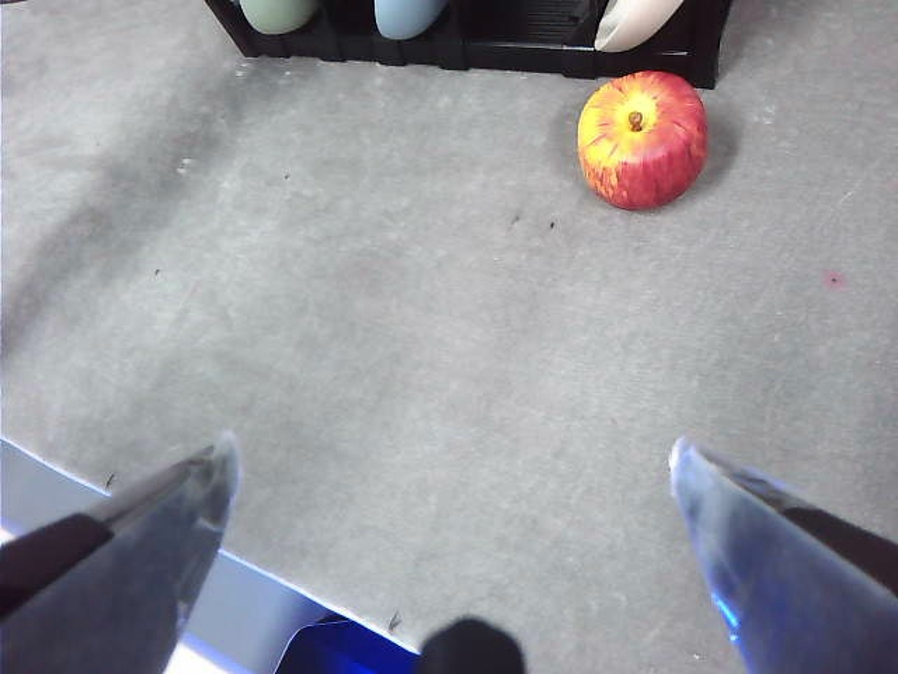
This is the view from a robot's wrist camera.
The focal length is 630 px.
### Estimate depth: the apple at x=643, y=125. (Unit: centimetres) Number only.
33.8

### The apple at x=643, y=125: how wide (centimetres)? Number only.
6.8

